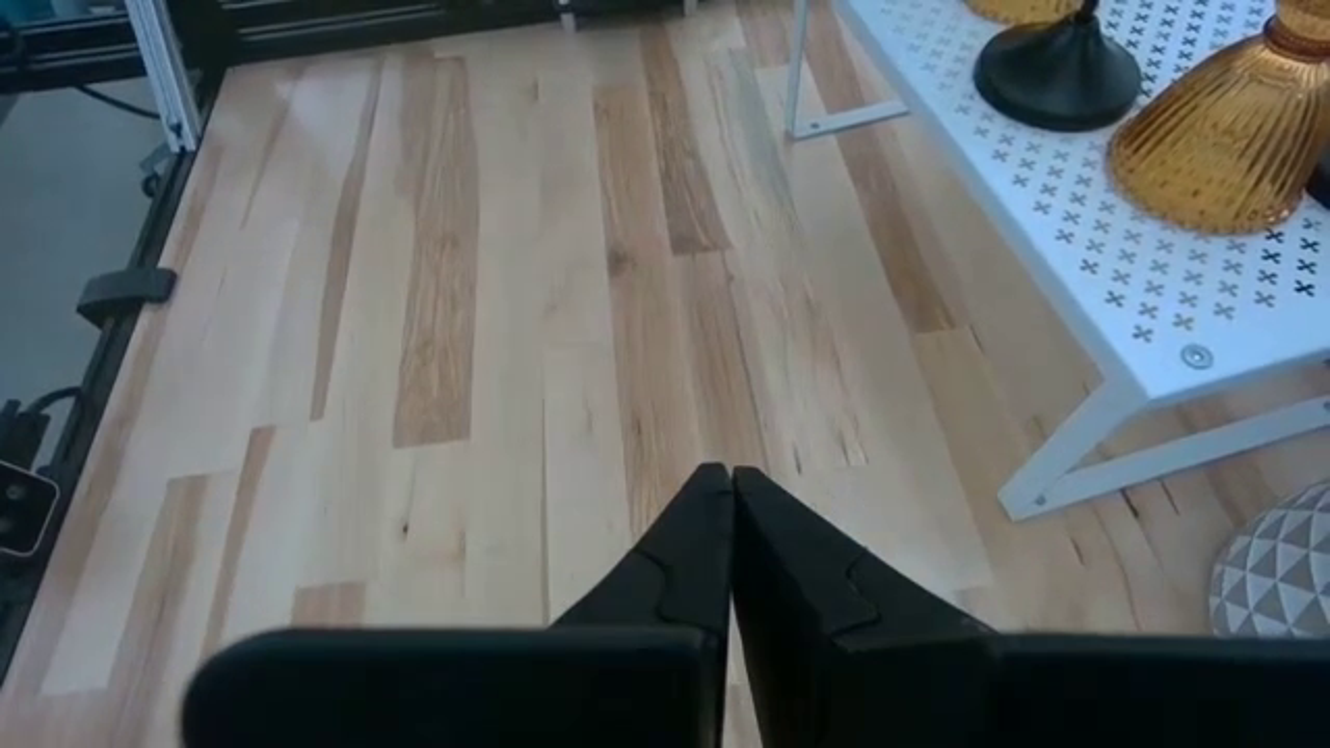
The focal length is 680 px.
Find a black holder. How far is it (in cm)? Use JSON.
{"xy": [1054, 71], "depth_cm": 28.6}
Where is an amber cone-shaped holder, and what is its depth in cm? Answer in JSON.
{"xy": [1216, 152], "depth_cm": 24.4}
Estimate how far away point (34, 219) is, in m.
0.509
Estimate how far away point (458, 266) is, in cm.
45.6
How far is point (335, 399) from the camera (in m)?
0.408
